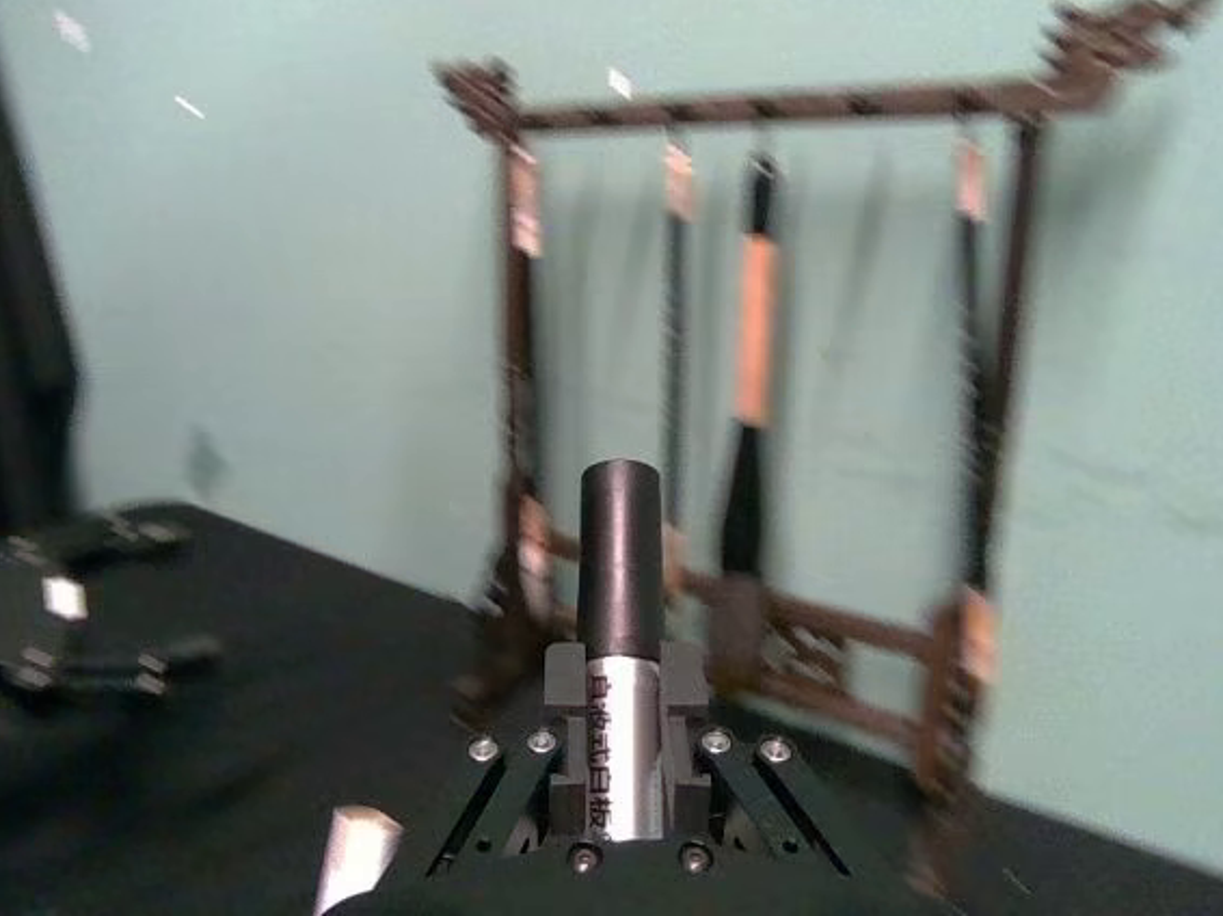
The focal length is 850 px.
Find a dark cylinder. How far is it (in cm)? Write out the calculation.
Position in the image: (619, 564)
Edge pixels: (620, 461), (620, 655)
Span in pixels = 655 - 461 = 194 px
True span: about 3.9 cm
Distance = focal length * true span / span in pixels = 850 * 3.9 / 194 = 17.1 cm
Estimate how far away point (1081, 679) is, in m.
0.39
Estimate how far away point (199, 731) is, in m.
0.48
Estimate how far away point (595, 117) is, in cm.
40.5
